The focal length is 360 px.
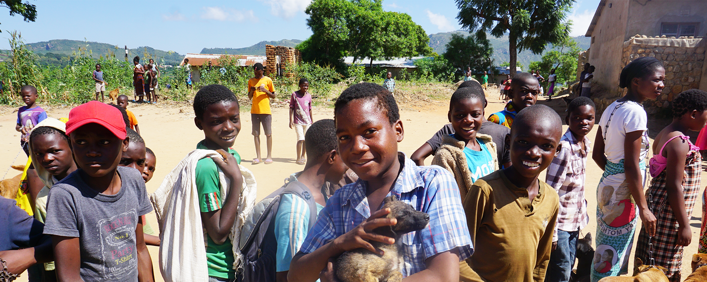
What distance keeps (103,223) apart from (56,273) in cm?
25

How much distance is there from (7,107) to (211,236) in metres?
16.6

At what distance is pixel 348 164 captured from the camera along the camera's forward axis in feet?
4.28

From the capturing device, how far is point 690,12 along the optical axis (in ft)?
40.1

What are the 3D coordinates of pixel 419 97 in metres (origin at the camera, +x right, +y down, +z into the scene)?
(3.10, -2.06, 16.91)

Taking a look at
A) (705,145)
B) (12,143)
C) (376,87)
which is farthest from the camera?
(12,143)

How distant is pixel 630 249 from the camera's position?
2.71m

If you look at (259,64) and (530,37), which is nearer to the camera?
(259,64)

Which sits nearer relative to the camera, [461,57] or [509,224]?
[509,224]

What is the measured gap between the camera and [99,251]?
1687 millimetres

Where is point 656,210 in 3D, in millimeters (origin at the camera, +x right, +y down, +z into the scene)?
(2320, 532, 2744)

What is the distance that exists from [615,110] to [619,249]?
3.34 ft

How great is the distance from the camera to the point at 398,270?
3.69 feet

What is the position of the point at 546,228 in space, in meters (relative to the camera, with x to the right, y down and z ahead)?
(0.99, 0.45, 1.84)

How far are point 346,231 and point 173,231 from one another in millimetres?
1069

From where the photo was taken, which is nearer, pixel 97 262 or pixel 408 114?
pixel 97 262

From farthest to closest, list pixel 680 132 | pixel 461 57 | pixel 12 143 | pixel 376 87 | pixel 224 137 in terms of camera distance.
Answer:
pixel 461 57
pixel 12 143
pixel 680 132
pixel 224 137
pixel 376 87

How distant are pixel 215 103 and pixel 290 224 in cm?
104

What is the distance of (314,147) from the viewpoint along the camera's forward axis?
1.97 meters

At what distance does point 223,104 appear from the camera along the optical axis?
2.20 meters

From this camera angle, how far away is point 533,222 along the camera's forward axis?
175cm

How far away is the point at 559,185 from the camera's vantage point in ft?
8.37

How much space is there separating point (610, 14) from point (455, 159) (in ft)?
56.2
